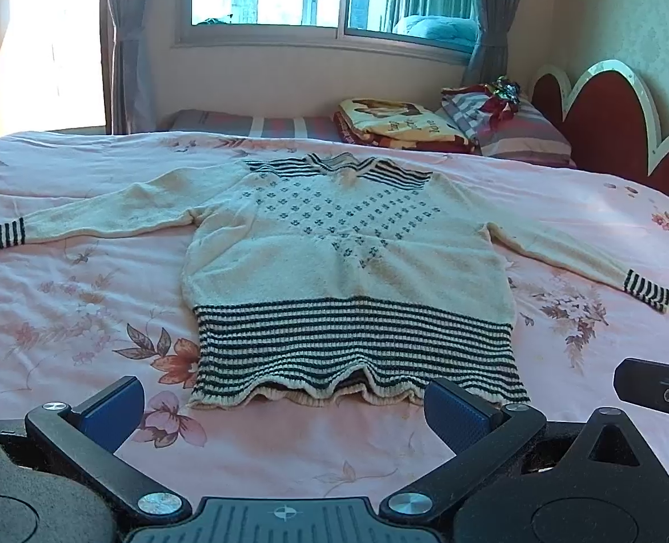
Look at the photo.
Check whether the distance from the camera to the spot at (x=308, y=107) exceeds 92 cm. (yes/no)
Yes.
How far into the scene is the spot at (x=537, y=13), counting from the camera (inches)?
77.9 in.
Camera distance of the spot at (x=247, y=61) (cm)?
206.3 cm.
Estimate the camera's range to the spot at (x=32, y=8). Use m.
1.983 m.
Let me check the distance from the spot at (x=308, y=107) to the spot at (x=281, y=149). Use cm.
155.4 cm.
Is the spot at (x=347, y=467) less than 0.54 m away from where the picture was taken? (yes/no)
Yes.
